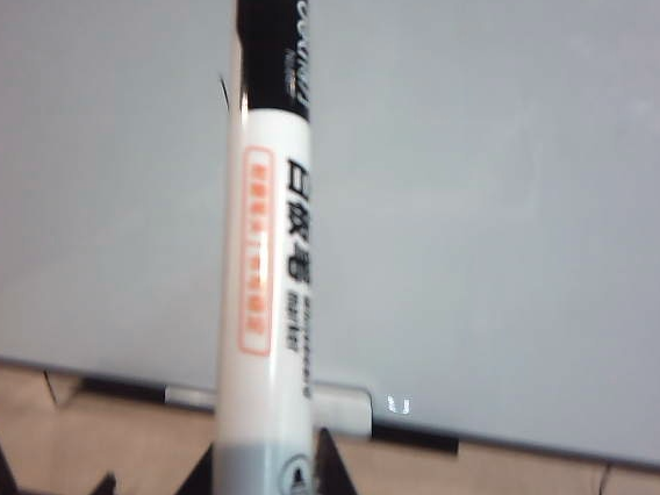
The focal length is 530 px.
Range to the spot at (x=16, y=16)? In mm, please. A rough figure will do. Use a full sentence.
The distance from the camera to the spot at (x=16, y=16) is 627 mm.
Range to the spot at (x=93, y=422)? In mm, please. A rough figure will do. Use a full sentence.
The distance from the camera to the spot at (x=93, y=422) is 1794 mm.
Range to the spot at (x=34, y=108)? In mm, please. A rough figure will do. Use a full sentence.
The distance from the camera to the spot at (x=34, y=108) is 677 mm.
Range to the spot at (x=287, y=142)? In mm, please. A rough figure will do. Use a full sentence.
The distance from the camera to the spot at (x=287, y=142) is 91 mm.
